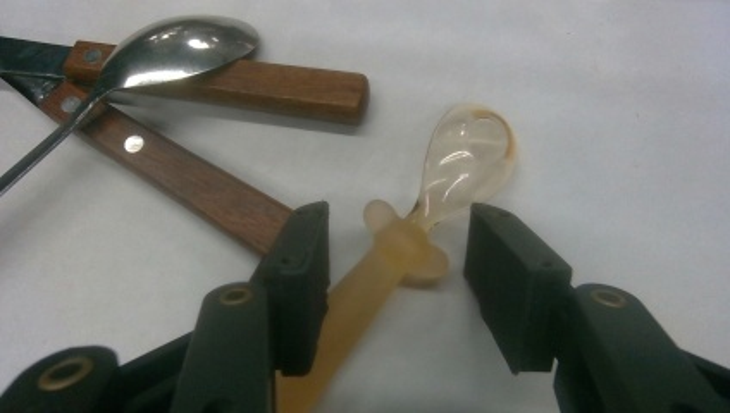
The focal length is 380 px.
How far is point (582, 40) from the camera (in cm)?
13.2
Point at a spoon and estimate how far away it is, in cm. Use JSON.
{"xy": [183, 47], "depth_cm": 11.8}
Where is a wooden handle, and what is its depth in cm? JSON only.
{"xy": [221, 198], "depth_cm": 10.5}
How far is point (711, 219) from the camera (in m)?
0.111
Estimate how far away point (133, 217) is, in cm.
11.4
